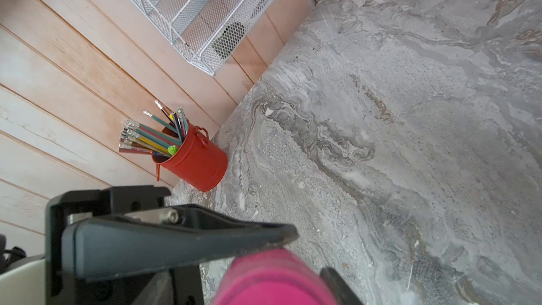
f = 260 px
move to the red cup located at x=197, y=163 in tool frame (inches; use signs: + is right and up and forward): (-3.8, -6.5, 13.5)
